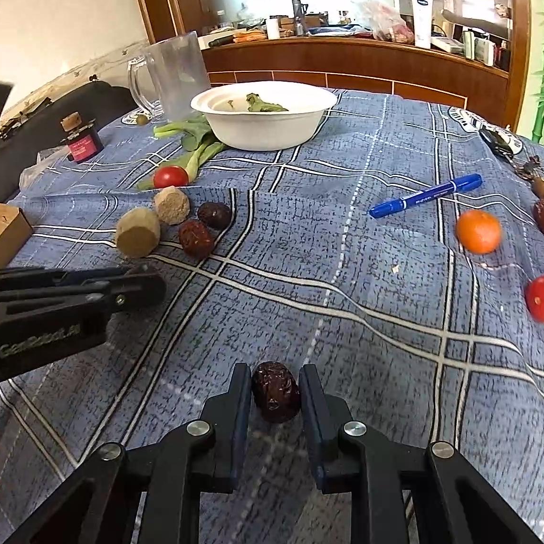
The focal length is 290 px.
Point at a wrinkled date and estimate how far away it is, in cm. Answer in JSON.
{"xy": [276, 390], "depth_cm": 10.9}
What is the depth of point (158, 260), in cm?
19.6
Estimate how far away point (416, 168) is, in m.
0.229
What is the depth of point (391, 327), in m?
0.141
